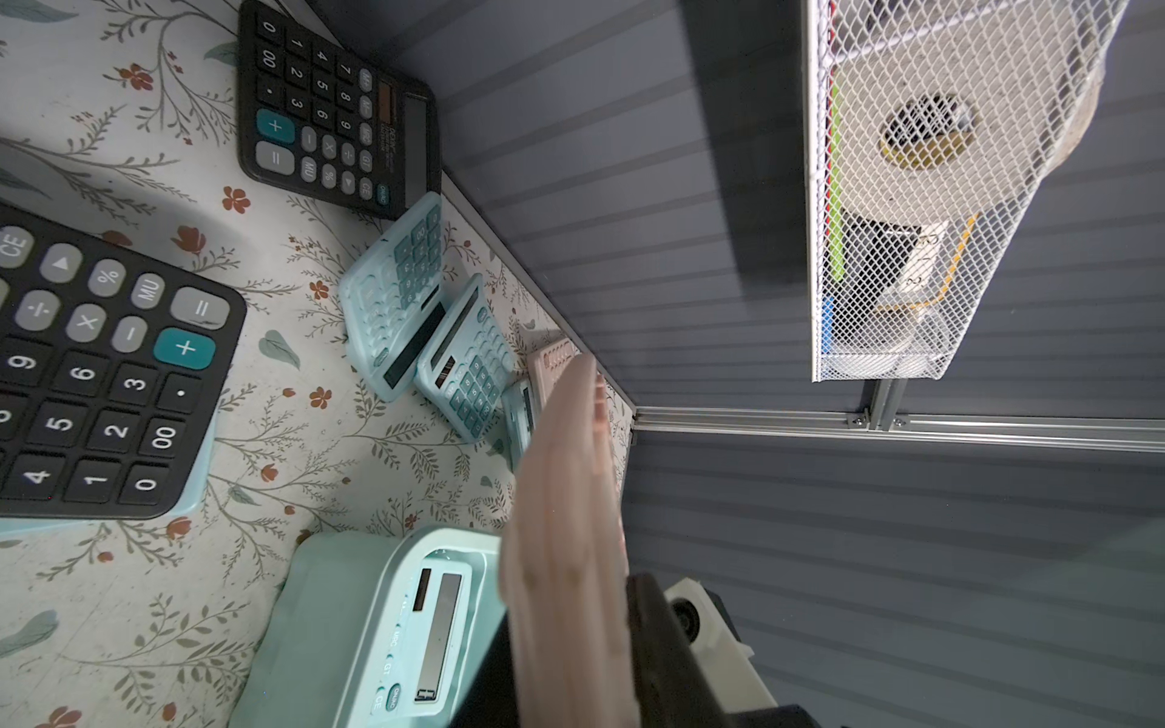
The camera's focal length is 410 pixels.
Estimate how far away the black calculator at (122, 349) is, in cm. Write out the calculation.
Physical span ≈ 12.2 cm
Opposite edges: (122, 247), (122, 517)
Apparent span = 517 - 247 = 270 px
Distance = focal length · physical span / apparent span = 410 · 12.2 / 270 = 18.5 cm
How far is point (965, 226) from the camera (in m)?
0.281
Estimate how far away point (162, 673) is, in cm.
24.3
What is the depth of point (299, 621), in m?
0.264
